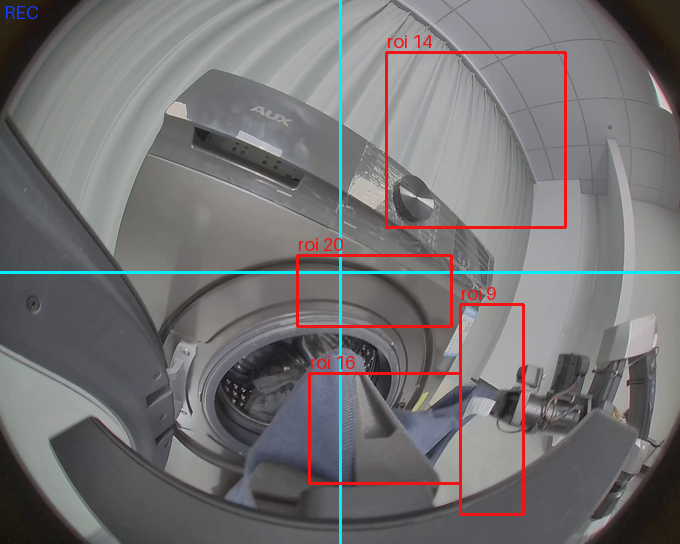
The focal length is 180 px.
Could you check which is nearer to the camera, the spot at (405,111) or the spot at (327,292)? The spot at (327,292).
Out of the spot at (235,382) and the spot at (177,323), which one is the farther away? The spot at (235,382).
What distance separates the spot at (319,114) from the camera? About 16.5 cm.
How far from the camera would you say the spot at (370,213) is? About 19.9 cm.
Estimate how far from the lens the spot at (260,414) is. About 32.0 cm.
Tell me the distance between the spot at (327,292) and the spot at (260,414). About 34.7 cm.
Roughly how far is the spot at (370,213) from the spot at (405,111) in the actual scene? About 100.5 cm.
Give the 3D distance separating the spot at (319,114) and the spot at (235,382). About 63.3 cm.
